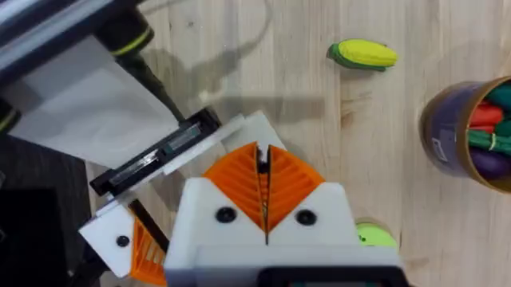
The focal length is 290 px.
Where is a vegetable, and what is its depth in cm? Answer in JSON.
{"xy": [363, 54], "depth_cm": 37.6}
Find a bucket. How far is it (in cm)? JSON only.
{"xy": [447, 136], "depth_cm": 35.6}
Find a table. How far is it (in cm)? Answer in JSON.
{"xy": [320, 104], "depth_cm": 41.1}
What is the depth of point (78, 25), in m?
0.093
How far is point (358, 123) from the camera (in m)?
0.417
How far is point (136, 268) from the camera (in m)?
0.241
